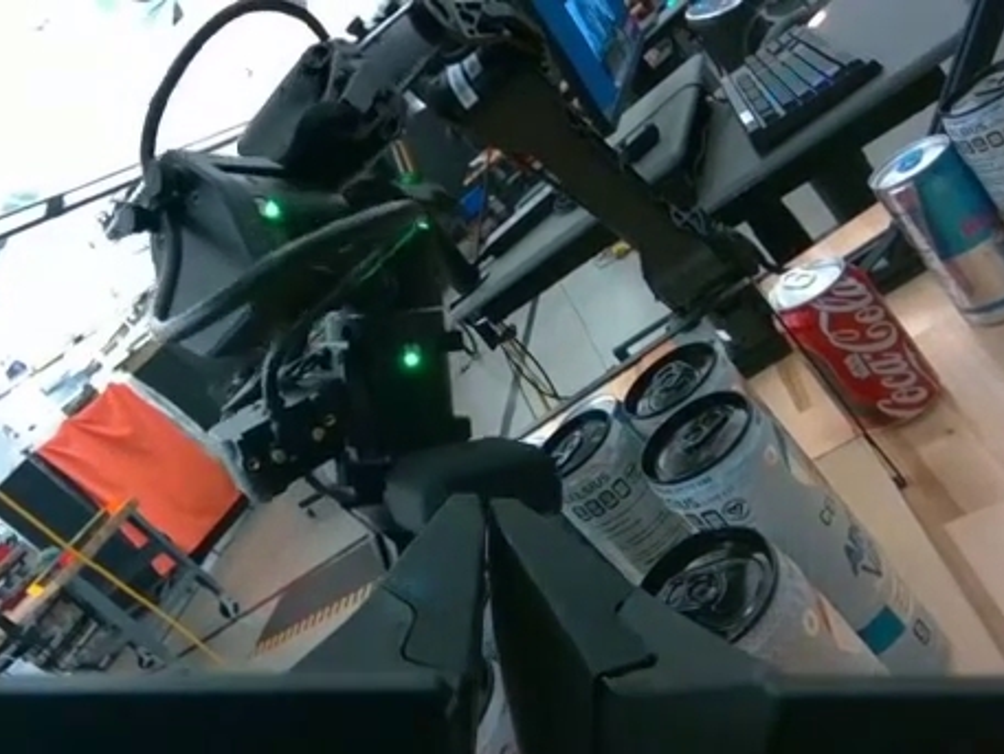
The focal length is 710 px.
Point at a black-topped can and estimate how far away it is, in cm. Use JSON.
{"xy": [728, 469], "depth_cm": 28.3}
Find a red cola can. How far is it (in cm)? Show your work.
Pixel: (844, 328)
Opposite edges: (798, 266), (912, 417)
Span in the image = √((912 - 798)² + (417 - 266)²) = 189 px
Real span ≈ 13.1 cm
Distance = focal length × real span / span in the image = 710 × 13.1 / 189 = 49.2 cm
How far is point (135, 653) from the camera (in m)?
4.284
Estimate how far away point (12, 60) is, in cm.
349.3
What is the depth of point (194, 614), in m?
4.619
